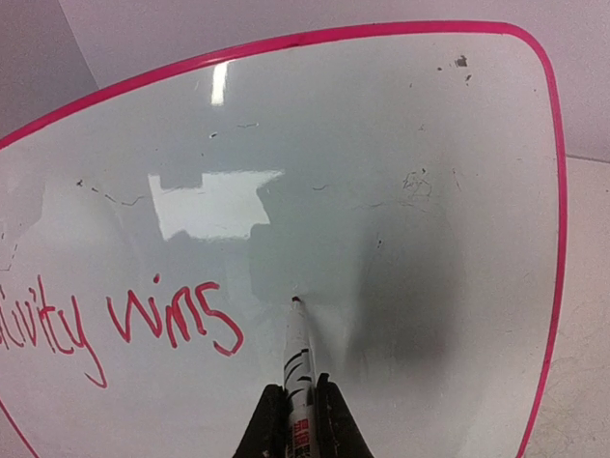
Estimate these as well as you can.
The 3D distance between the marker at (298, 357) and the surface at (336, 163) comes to 7.5cm.
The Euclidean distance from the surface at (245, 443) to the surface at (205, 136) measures 11.3cm.
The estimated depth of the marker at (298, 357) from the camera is 10.4cm.
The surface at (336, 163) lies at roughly 13.2cm from the camera.
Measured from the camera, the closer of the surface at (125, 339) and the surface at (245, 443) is the surface at (245, 443).
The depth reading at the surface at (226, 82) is 12.5cm.
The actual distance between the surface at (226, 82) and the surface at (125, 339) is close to 13.7cm.
